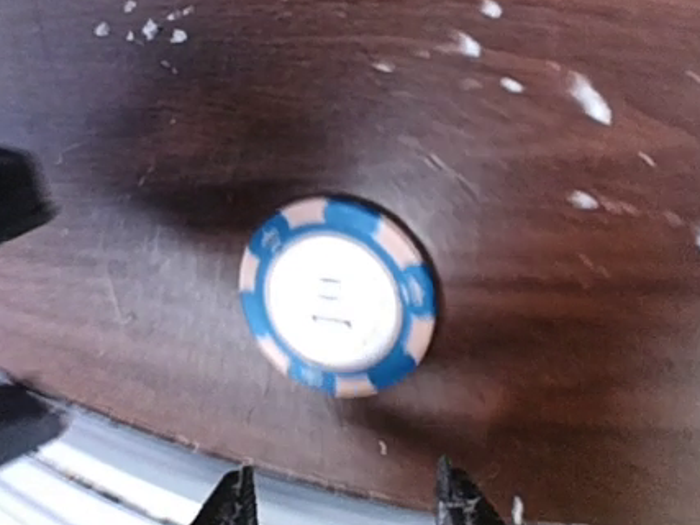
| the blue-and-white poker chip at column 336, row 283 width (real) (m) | 0.040 |
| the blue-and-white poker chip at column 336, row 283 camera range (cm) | 10.5 |
